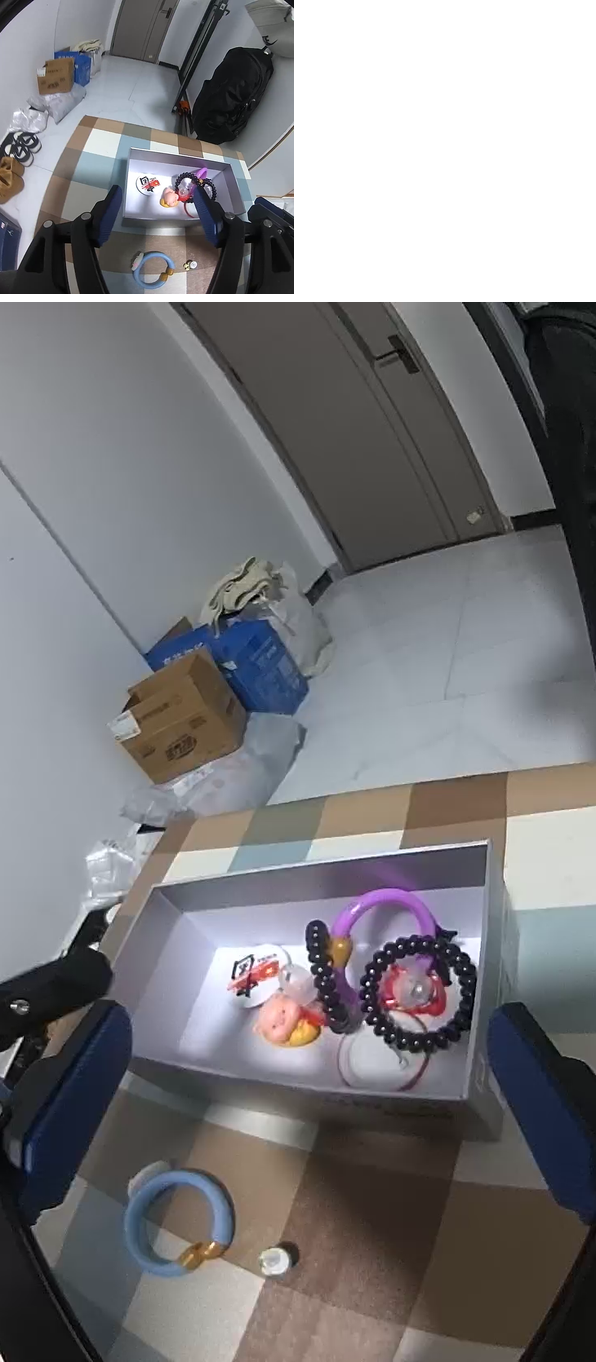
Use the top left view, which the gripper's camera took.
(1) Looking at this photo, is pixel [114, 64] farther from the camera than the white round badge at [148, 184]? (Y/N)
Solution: Y
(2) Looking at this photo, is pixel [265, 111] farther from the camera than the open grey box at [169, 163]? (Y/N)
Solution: Y
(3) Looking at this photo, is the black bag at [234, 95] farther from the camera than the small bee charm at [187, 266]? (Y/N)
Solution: Y
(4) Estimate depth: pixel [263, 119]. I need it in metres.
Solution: Close to 0.36 metres.
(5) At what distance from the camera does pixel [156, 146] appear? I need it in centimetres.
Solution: Roughly 29 centimetres.
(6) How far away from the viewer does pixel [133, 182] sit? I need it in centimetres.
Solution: Looks like 22 centimetres.
